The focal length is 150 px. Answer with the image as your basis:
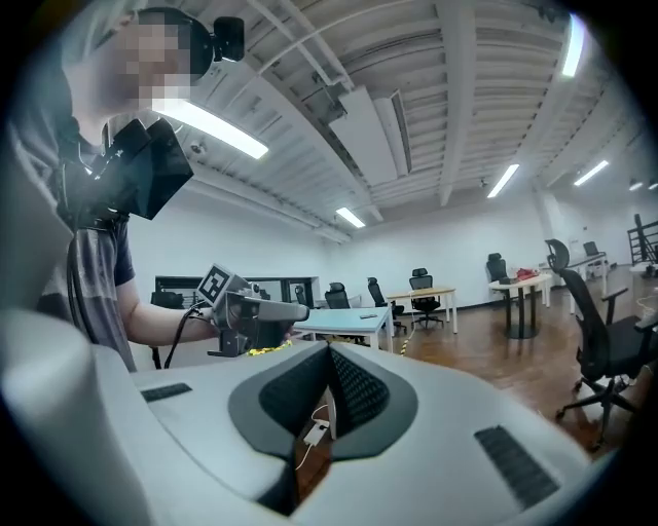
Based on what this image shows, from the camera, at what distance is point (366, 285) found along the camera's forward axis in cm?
423.6

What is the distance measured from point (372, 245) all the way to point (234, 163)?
3696 millimetres

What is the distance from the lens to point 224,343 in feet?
0.638

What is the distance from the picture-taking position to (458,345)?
5.222 feet

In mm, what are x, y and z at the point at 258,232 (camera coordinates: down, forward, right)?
(-571, 2804, -1345)

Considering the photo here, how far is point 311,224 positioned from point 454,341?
3.277m

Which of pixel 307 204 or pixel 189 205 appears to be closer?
pixel 189 205

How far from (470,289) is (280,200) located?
4.544 meters

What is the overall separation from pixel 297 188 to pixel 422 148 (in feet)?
7.428

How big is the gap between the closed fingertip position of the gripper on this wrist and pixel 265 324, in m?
0.147

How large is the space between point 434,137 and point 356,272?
360.0 cm

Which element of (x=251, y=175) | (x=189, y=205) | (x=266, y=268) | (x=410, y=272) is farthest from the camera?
(x=410, y=272)

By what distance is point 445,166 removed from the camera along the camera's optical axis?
6.861 ft

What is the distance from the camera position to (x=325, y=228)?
3.525 m

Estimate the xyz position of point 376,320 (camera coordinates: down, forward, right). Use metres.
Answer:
(0.516, 1.293, 0.432)

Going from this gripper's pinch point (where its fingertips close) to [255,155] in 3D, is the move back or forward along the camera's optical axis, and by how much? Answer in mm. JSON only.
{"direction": "forward", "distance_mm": 1109}

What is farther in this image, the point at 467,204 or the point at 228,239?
the point at 467,204

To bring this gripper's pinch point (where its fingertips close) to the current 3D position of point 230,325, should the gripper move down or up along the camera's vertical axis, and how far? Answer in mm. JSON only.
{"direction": "down", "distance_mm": 39}

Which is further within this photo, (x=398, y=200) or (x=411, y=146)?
(x=398, y=200)

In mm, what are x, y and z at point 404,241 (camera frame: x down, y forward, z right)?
(-536, 3810, 2013)

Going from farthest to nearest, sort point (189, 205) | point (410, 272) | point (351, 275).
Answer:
point (351, 275) > point (410, 272) > point (189, 205)

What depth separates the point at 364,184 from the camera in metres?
2.725

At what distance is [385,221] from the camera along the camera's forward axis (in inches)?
161.36

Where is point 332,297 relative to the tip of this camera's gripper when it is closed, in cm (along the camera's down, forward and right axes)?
(47.8, 217.6, 7.2)

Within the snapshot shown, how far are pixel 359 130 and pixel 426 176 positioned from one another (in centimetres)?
211.3

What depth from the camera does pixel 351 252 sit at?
4571mm

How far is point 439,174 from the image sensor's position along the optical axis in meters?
2.475
